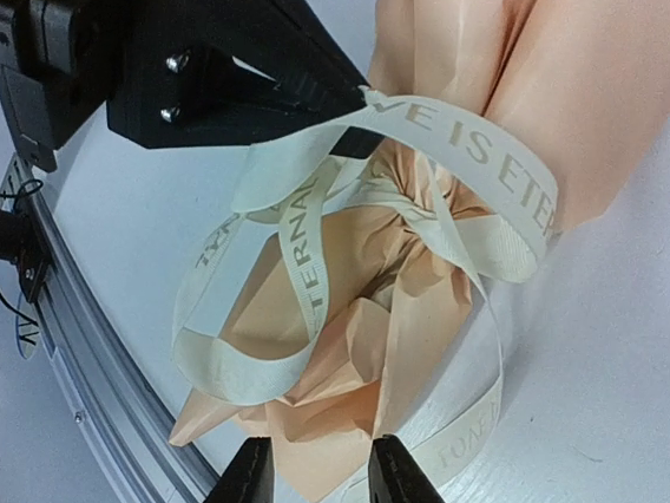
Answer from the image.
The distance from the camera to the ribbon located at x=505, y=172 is 11 centimeters.
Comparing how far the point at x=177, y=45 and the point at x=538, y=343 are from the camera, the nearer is the point at x=177, y=45.
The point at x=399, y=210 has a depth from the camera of 14 centimeters.
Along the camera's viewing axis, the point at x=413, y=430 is 18 centimeters out.
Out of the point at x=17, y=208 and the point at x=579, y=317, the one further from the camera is the point at x=17, y=208.
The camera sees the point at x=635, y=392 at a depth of 13 centimeters.
